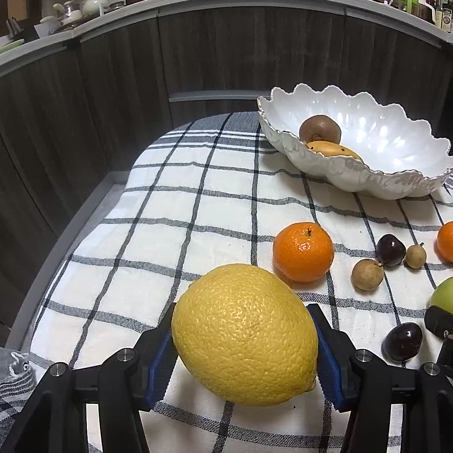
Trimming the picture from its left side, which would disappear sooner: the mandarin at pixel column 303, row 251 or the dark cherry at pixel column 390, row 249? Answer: the mandarin
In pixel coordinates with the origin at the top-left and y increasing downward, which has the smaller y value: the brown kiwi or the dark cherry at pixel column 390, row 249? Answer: the brown kiwi
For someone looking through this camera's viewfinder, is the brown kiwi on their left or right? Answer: right
